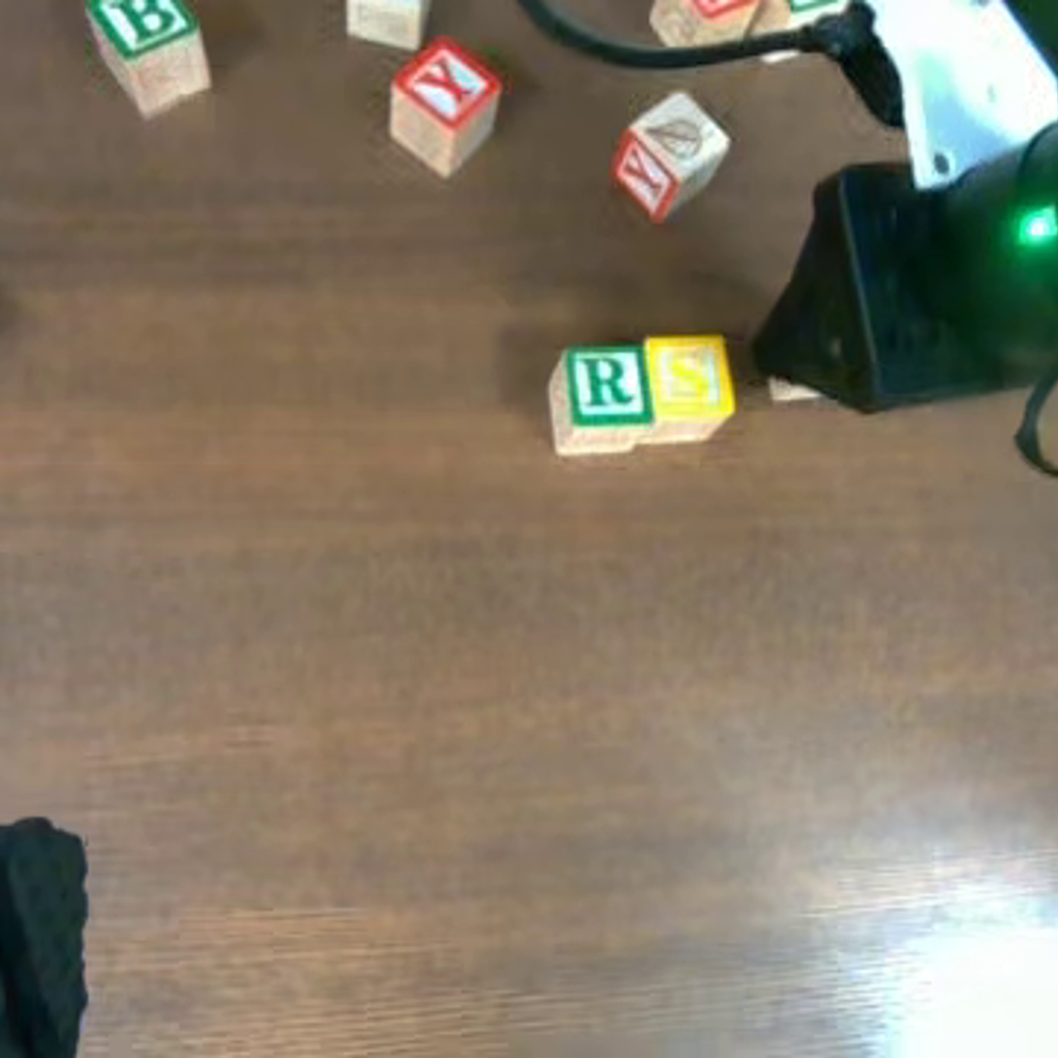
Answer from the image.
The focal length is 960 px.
the green-faced cube seen at x=598, y=386 depth value (centimeters)	34
estimated depth of the red-and-white cube seen at x=448, y=92 (centimeters)	35
the red-and-white cube seen at x=448, y=92 width estimate (centimeters)	4
